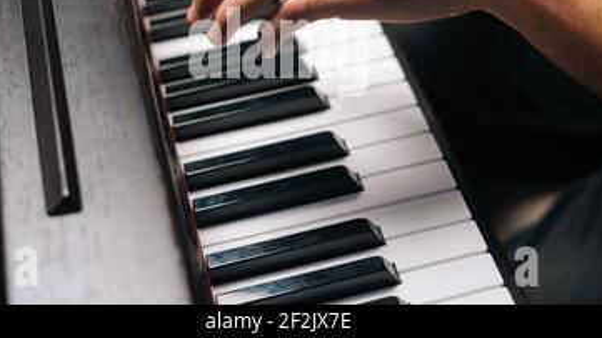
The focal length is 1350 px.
Of the point at (492, 99) and the white key at pixel (392, 252), the one farther from the camera is the point at (492, 99).
The z-distance from the camera to the black key at pixel (319, 285) is 68.3 centimeters.
From the viewpoint of this photo, the point at (44, 140) is 65.0 centimeters away.
